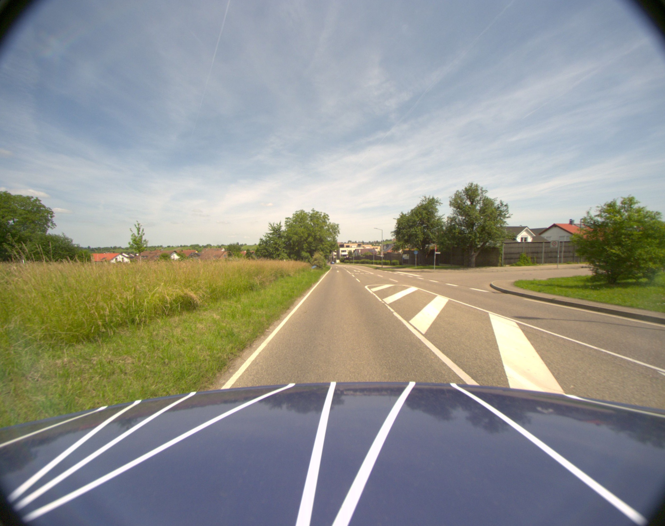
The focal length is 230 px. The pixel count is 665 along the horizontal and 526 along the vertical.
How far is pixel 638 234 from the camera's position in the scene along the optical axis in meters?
10.9

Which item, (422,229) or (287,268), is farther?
(422,229)

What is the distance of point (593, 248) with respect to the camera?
12.2 meters

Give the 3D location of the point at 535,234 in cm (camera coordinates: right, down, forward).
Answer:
(3927, -596, 4540)

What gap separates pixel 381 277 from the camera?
2381 centimetres

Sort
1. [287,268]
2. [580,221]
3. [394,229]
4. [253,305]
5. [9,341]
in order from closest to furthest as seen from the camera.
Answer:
[9,341] → [253,305] → [580,221] → [287,268] → [394,229]

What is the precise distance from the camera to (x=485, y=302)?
9.62 metres

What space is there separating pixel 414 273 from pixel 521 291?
60.6 ft

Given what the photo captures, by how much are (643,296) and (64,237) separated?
73.0 metres

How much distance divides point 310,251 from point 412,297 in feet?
123

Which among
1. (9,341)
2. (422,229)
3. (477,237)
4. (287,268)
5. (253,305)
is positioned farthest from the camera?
(422,229)

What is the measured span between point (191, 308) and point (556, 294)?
47.1 feet

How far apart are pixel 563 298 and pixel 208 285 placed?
13.4 meters

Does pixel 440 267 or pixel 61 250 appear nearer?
pixel 440 267

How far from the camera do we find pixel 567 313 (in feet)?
24.7

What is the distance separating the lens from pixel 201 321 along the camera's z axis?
18.1ft

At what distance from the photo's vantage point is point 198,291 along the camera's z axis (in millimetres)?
6260

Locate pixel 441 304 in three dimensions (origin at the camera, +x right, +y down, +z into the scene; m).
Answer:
(4.05, 1.49, 8.82)

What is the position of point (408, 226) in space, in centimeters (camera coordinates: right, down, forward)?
(1271, -669, 3985)

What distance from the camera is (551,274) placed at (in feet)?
79.0

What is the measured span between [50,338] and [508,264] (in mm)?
39399

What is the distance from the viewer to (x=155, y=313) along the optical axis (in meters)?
4.66

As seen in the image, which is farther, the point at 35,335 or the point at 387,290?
the point at 387,290
